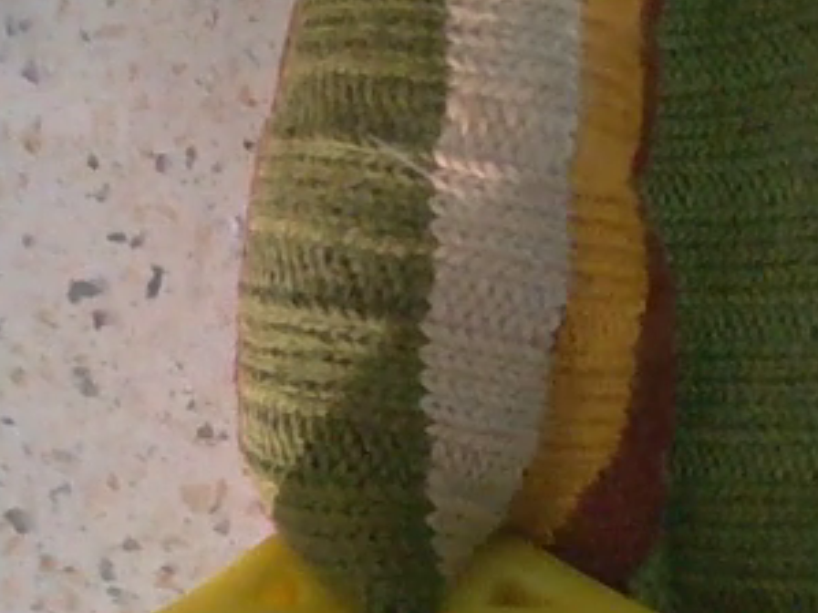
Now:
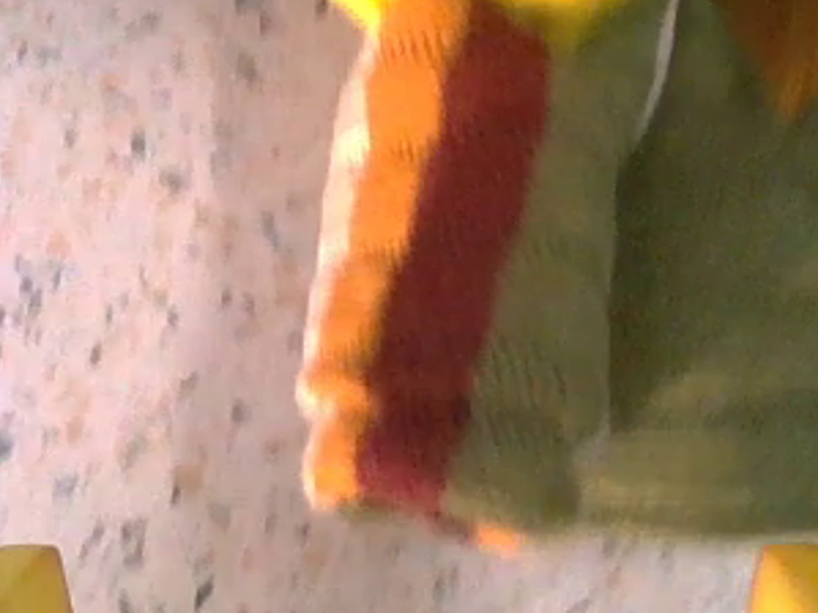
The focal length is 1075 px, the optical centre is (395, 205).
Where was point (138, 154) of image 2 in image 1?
out of view
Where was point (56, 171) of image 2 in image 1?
out of view
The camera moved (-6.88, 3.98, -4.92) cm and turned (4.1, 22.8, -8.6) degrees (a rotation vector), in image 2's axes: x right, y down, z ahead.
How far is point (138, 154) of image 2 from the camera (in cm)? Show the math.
Same point in image 1: out of view, so can't triangulate
Depth: about 15.0 cm
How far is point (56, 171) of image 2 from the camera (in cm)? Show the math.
Same point in image 1: out of view, so can't triangulate
Depth: about 14.9 cm
